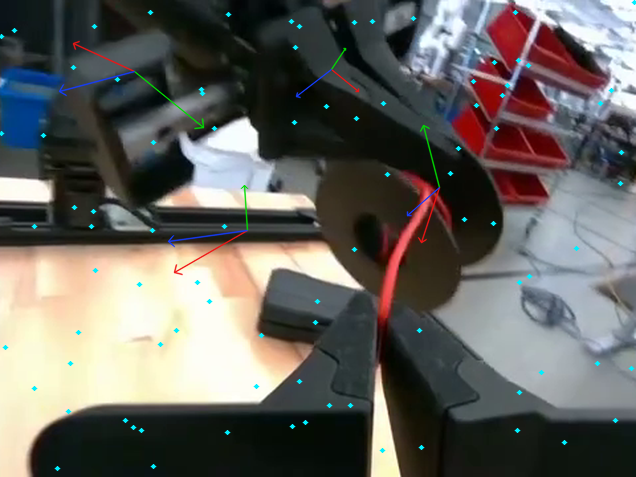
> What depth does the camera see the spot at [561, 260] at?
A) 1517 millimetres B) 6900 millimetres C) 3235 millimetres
C
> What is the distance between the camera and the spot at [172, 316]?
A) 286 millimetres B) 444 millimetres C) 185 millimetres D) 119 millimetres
B
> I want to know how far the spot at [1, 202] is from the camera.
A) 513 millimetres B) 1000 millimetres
A
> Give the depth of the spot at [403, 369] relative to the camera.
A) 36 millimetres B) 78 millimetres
B
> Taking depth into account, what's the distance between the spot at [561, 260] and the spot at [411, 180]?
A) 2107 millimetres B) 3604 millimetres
B
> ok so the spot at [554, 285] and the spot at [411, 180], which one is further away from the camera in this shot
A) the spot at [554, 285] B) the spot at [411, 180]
A
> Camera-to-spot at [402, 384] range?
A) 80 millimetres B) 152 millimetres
A
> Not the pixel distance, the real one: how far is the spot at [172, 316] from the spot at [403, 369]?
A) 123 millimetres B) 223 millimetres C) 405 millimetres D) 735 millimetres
C
